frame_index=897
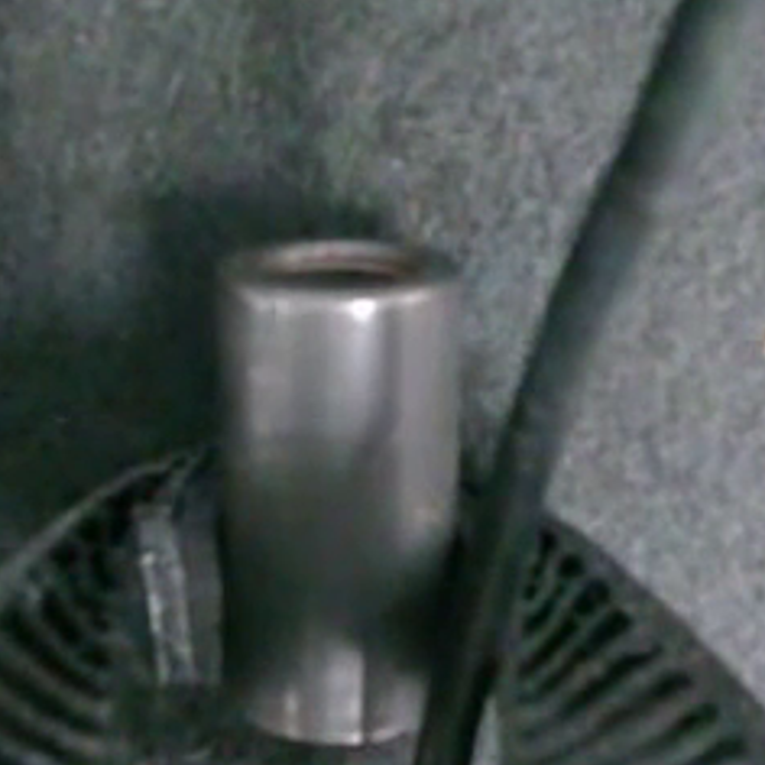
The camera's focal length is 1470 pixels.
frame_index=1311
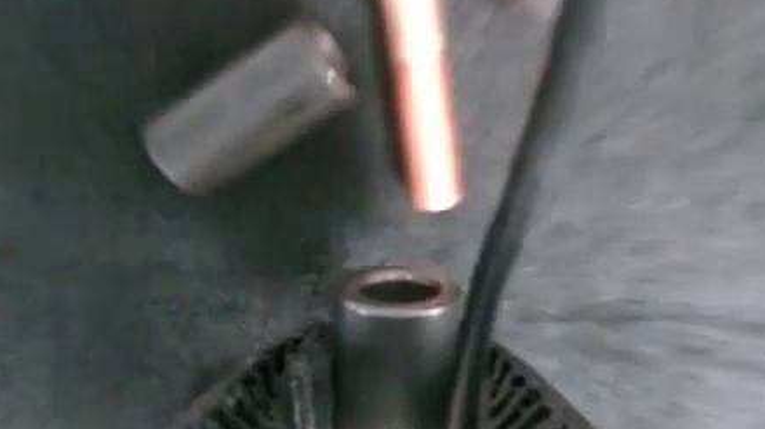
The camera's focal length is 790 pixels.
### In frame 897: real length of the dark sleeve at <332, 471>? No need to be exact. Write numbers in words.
four centimetres

